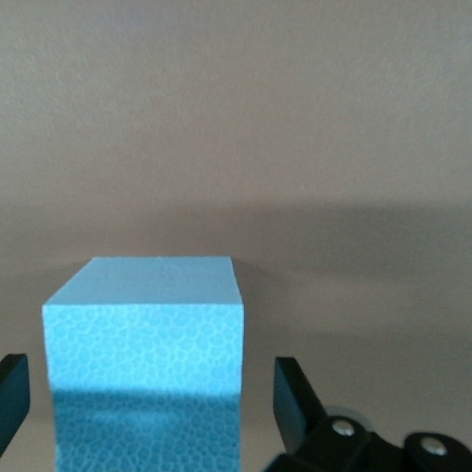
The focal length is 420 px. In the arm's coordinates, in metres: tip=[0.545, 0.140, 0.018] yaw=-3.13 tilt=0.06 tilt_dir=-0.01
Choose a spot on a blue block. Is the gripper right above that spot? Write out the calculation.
Blue block: pixel (143, 332)
Going straight down, the gripper lands at: (155, 366)
Gap right in the image ≈ 0.001 m
Gap up in the image ≈ 0.029 m
Image right, in the arm's axes = (cos(yaw), sin(yaw)) = (cos(-3.13), sin(-3.13)) = (-1.000, -0.012)
Image up, in the arm's axes = (-sin(yaw), cos(yaw)) = (0.012, -1.000)
Move = gap right × image right + gap up × image up = 0.001 × (-1.000, -0.012) + 0.029 × (0.012, -1.000) = (-0.001, -0.029) m
Target = tip + move = (0.545, 0.140) + (-0.001, -0.029) = (0.544, 0.111) m
Length of the move = √((-0.001)² + (-0.029)²) = 0.029 m
Lined up (within 0.02 m)? 0.029 ≥ 0.02, so no
